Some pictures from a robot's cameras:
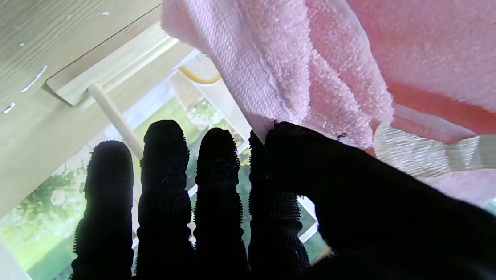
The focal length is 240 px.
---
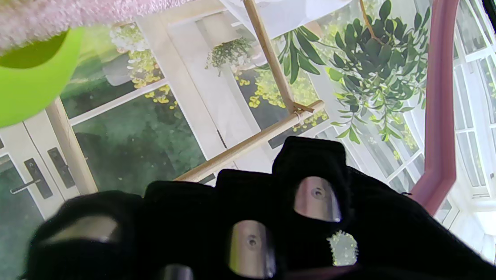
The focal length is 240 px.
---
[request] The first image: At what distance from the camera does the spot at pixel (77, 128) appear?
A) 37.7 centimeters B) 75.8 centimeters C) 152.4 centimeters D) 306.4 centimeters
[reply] A) 37.7 centimeters
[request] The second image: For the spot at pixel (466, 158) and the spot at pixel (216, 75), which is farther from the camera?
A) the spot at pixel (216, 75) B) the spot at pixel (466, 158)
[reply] B) the spot at pixel (466, 158)
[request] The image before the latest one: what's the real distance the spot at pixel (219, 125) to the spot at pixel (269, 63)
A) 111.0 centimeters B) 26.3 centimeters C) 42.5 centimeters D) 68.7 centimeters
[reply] C) 42.5 centimeters
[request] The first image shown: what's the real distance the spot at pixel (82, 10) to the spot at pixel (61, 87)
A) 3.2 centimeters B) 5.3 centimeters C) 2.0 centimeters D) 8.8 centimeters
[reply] D) 8.8 centimeters
